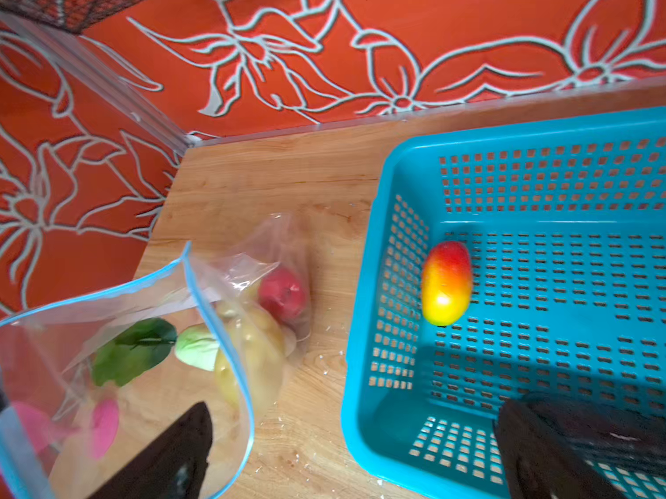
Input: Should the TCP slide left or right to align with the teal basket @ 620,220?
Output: I'd say right.
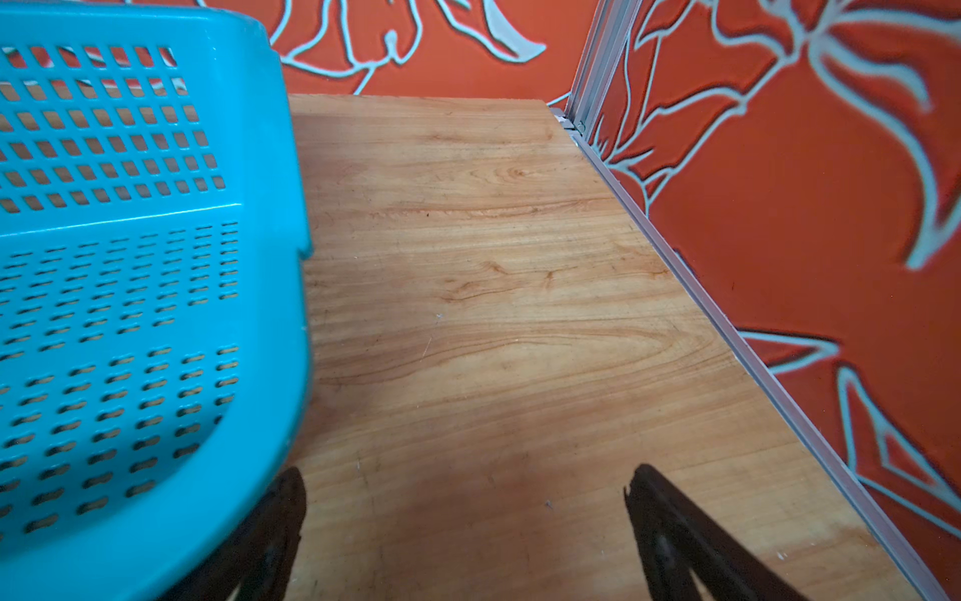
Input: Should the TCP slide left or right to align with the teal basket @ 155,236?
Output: I'd say left.
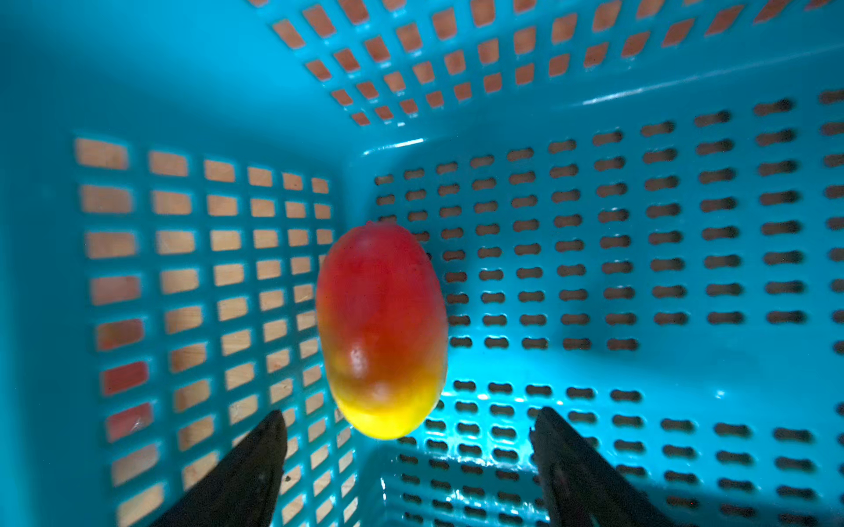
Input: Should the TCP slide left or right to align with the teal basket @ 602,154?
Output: I'd say right.
